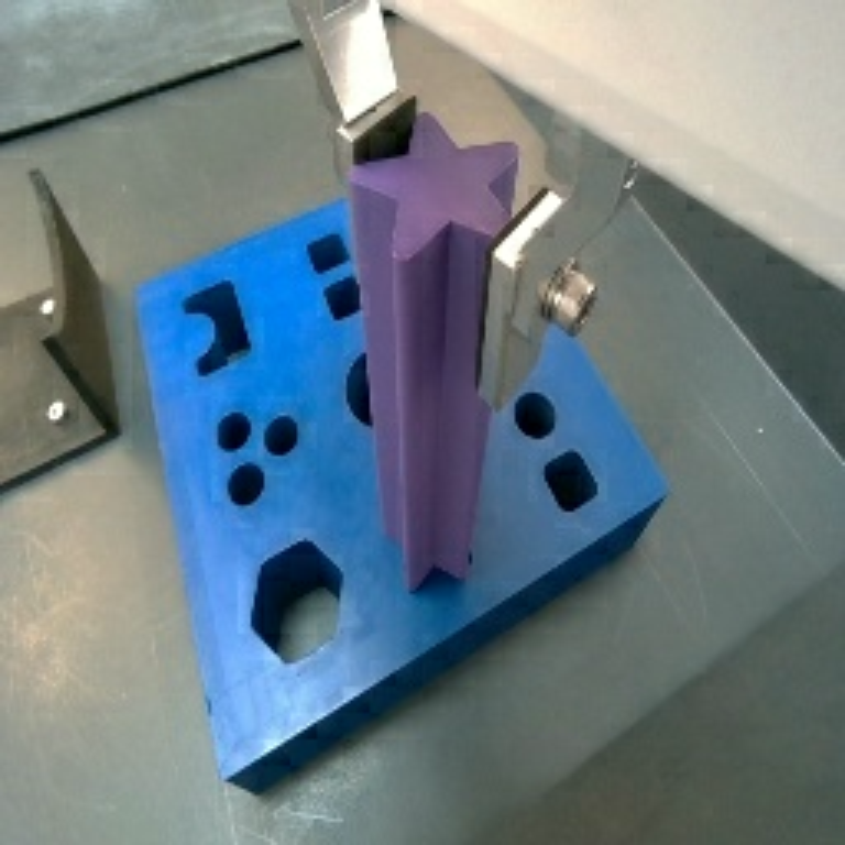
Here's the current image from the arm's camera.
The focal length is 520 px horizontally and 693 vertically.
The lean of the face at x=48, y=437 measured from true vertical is 90 deg.
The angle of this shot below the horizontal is 57 deg.
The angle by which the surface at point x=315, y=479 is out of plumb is 90 deg.
